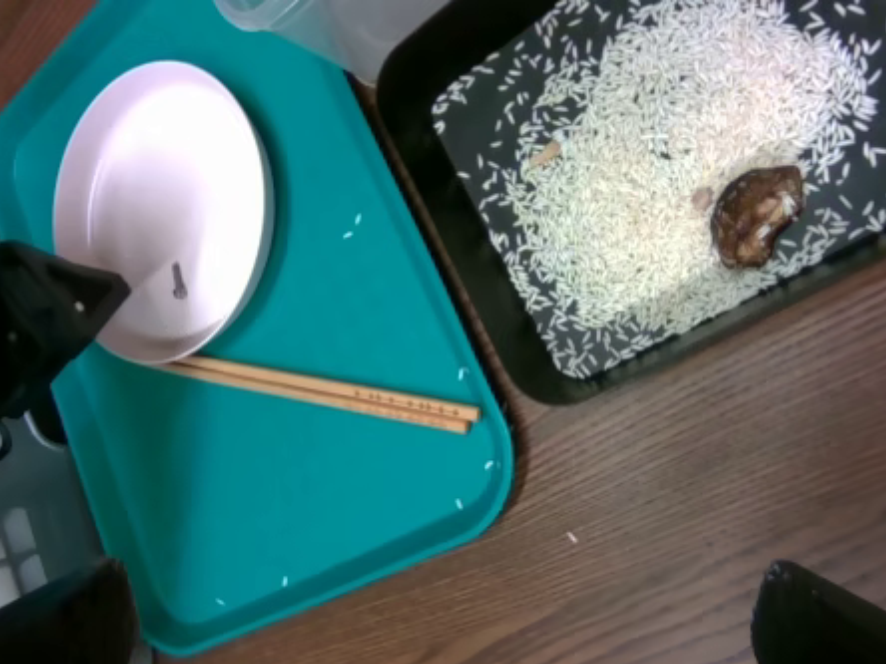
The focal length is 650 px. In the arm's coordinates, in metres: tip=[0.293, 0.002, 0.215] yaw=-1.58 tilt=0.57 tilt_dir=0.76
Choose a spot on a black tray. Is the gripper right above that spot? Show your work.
Black tray: pixel (443, 48)
Going straight down, the gripper lands at: (643, 418)
Offset right in the picture: about -0.093 m
Offset up in the picture: about 0.177 m
Picture right, in the arm's axes = (cos(yaw), sin(yaw)) = (cos(-1.58), sin(-1.58)) = (-0.009, -1.000)
Picture up, in the arm's axes = (-sin(yaw), cos(yaw)) = (1.000, -0.009)
Move = offset right * picture right + offset up * picture up = -0.093 * (-0.009, -1.000) + 0.177 * (1.000, -0.009) = (0.178, 0.091) m
New position = tip + move = (0.293, 0.002) + (0.178, 0.091) = (0.471, 0.093) m
Distance to move = sqrt(0.178^2 + 0.091^2) = 0.200 m
Lined up (within 0.02 m)? 0.200 >= 0.02, so no
